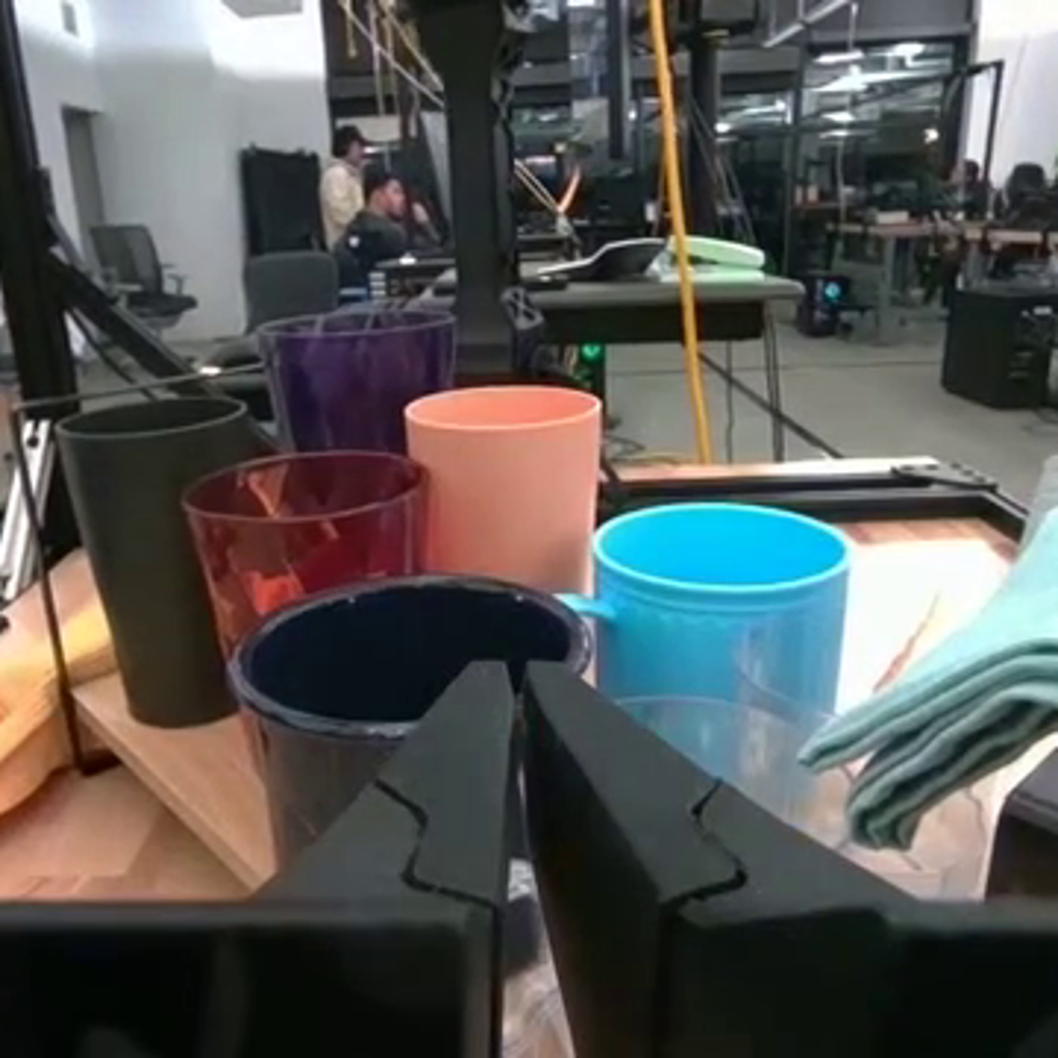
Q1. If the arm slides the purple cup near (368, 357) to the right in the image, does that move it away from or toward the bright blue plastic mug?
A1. toward

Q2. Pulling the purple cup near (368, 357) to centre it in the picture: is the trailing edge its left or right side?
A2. left

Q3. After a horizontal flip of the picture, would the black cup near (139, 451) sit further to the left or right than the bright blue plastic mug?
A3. right

